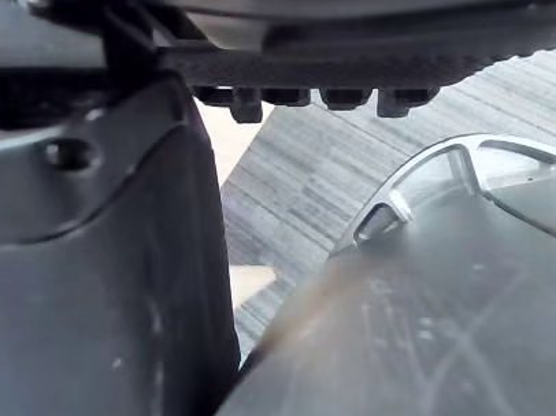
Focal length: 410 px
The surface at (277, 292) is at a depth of 62.8 centimeters.
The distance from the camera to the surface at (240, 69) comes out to 7.2 centimeters.
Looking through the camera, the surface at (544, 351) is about 5.5 centimeters away.
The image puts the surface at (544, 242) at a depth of 8.4 centimeters.
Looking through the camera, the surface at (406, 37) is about 5.4 centimeters away.
